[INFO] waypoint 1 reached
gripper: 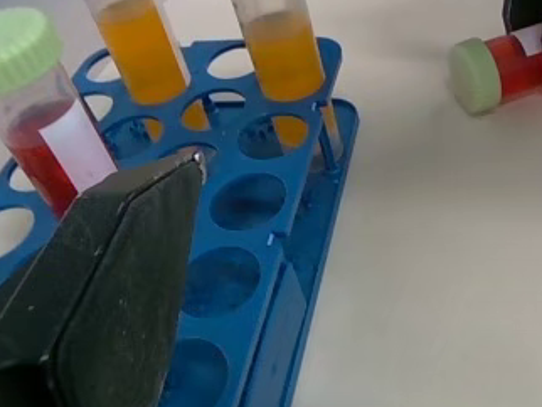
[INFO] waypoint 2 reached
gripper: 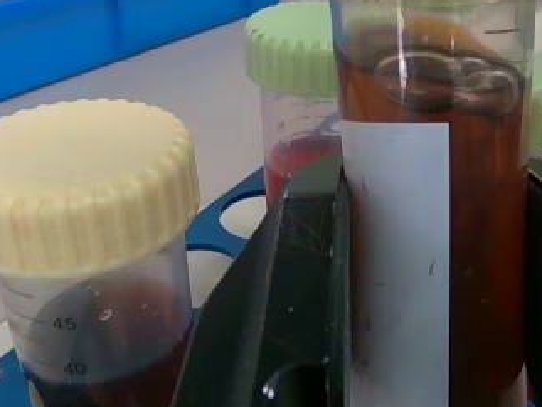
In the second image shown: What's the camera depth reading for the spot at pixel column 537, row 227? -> ~0.077 meters.
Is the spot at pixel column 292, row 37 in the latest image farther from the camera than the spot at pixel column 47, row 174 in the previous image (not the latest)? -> No.
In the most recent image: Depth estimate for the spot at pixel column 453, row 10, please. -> ~0.070 meters.
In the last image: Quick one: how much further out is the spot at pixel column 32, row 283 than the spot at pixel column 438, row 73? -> ~0.027 meters.
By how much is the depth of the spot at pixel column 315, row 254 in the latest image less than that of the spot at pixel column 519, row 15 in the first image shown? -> 0.231 meters.
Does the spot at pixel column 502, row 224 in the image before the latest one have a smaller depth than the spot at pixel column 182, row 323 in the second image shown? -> No.
